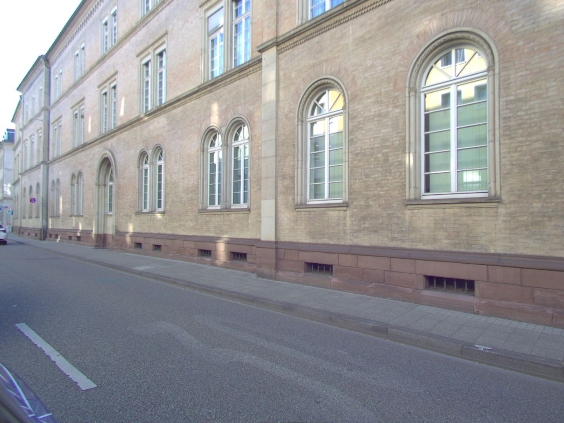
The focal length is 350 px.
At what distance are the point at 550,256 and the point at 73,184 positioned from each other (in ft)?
85.3

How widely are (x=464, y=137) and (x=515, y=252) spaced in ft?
7.36

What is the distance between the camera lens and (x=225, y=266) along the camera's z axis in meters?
10.8

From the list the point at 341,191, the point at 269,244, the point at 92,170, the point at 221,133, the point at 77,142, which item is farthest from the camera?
the point at 77,142

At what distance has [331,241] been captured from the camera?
7653mm

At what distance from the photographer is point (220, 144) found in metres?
12.0

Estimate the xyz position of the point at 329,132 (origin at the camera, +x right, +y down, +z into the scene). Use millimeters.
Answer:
(1088, -1772, 8067)

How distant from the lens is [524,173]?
5.07 metres

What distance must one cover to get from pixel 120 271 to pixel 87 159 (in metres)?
12.5

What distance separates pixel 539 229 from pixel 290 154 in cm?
531

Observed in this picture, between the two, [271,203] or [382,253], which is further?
[271,203]

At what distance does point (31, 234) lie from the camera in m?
30.5

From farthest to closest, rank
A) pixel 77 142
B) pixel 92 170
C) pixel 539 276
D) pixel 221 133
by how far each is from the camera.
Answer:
pixel 77 142 > pixel 92 170 > pixel 221 133 > pixel 539 276

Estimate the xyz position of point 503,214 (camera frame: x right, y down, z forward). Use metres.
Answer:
(3.40, 0.04, 5.27)

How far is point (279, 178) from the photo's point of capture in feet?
29.2

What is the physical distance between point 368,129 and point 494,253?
3.21 meters

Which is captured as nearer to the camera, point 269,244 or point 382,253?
point 382,253

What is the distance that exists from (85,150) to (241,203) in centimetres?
1548

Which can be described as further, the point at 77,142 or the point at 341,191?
the point at 77,142

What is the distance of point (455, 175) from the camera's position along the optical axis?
19.7 feet

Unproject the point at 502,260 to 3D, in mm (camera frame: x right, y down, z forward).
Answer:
(3333, 721, 5186)

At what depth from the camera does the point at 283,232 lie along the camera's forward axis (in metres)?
8.73

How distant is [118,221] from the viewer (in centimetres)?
1750
